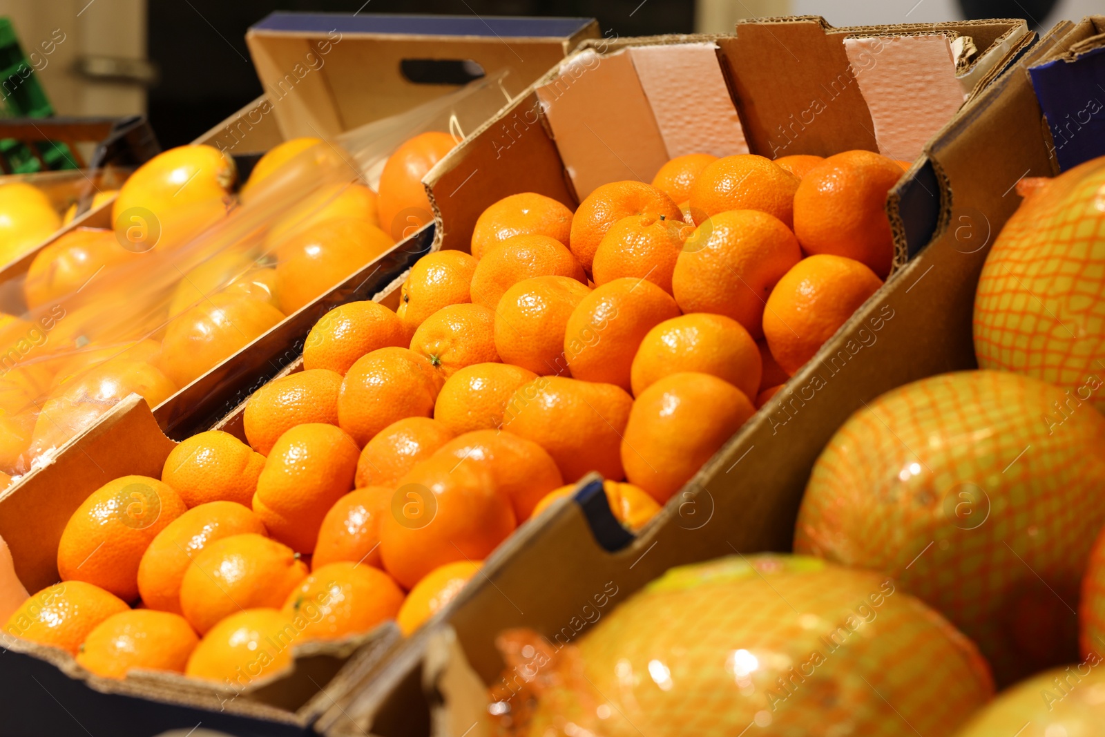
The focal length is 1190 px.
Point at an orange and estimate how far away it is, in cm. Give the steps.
Location: (94, 400)
Edges: (31, 436), (157, 369)
Size in the image = sqrt((157 - 31)**2 + (436 - 369)**2) = 143 px
Actual size ~ 8.2 cm
Depth = focal length * actual size / size in the image = 1190 * 8.2 / 143 = 68.2 cm
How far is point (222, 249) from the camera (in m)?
0.800
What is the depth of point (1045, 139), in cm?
58.2
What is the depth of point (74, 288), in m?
0.791
